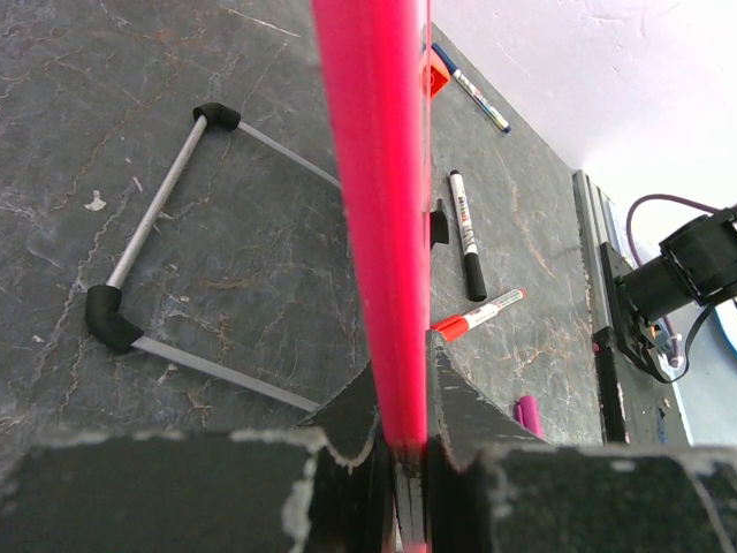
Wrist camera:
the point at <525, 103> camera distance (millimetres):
748
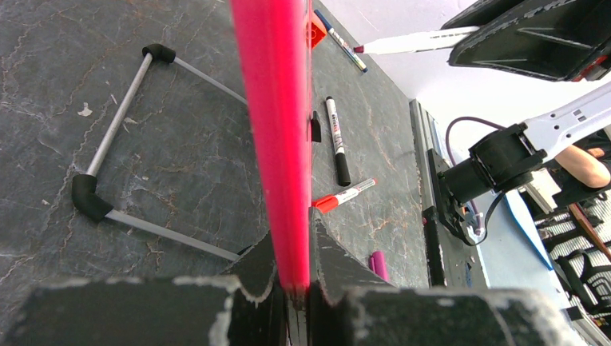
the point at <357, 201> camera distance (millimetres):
374
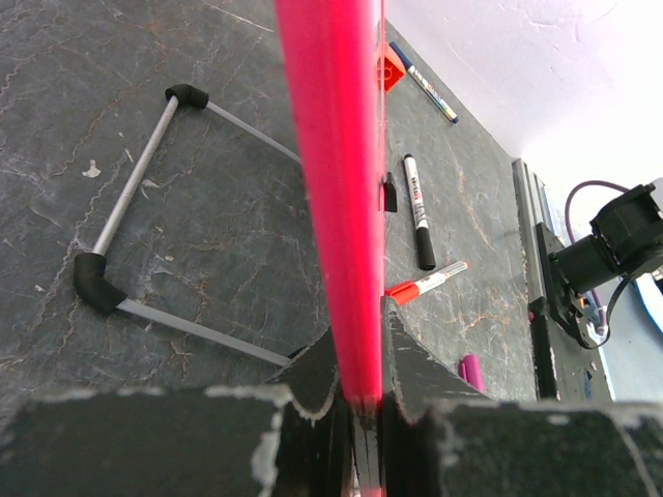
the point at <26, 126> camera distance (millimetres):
206
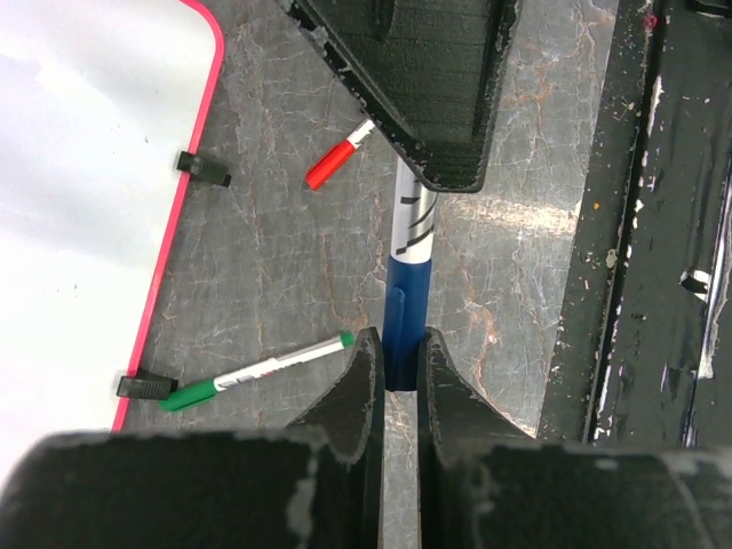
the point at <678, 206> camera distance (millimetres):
327
